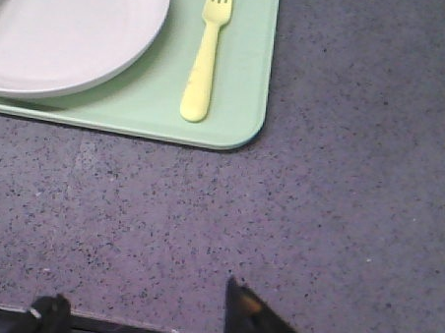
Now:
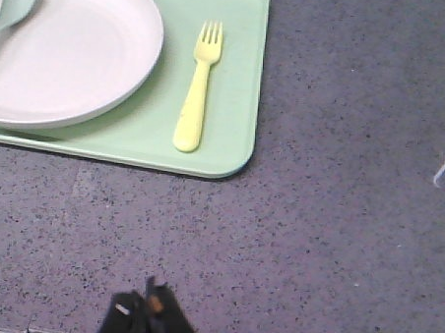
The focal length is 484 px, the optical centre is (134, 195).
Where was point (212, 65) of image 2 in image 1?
[221, 27]
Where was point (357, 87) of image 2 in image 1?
[375, 50]
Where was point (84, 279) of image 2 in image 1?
[88, 255]
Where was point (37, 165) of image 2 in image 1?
[39, 136]
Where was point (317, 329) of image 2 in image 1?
[327, 306]
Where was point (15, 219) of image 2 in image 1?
[16, 193]
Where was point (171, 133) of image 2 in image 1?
[178, 101]
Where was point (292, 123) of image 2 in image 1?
[306, 89]
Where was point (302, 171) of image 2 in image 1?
[315, 141]
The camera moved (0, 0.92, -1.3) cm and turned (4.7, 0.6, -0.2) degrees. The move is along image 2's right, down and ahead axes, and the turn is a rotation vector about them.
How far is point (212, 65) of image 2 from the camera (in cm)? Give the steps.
Same point in image 1: (221, 27)
Lens distortion: small
With the camera's turn undone = (221, 27) rotated by (-4.7, -0.6, 0.2) degrees = (214, 71)
Shift in y = 71 - 65 = 6 px, too small to triangulate
Depth: about 45.8 cm
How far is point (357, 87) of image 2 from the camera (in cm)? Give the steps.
Same point in image 1: (375, 50)
Lens distortion: small
With the camera's turn undone = (375, 50) rotated by (-4.7, -0.6, 0.2) degrees = (364, 94)
Shift in x = 364 - 357 = 7 px, too small to triangulate
Depth: about 44.3 cm
